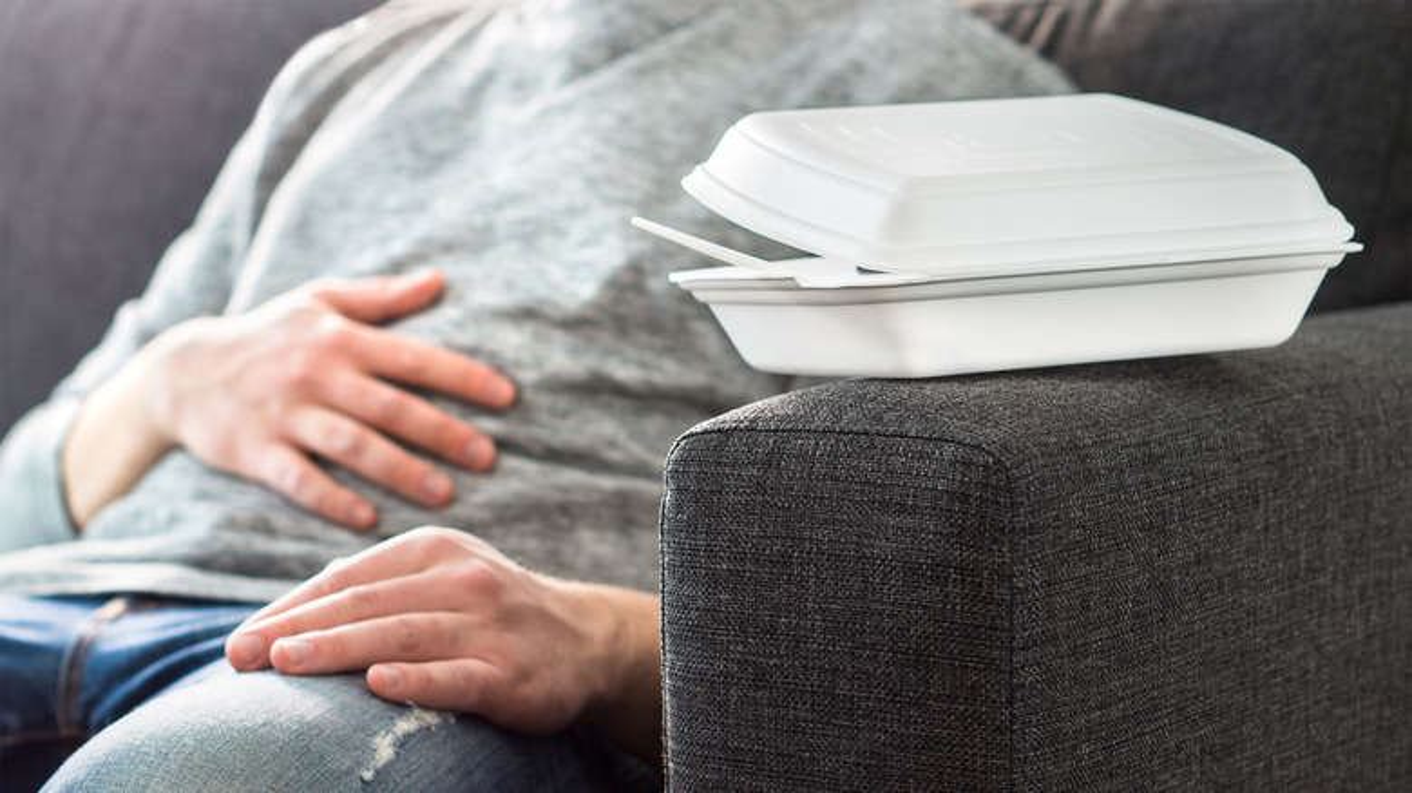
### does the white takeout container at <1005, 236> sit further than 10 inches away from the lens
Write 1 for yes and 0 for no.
1

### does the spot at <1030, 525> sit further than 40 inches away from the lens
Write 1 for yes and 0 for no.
0

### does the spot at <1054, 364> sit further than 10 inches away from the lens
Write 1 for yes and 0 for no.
1

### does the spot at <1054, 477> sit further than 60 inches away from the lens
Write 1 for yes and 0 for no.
0

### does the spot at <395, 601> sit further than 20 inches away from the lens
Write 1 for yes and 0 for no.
1

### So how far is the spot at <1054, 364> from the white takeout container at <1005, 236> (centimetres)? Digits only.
6

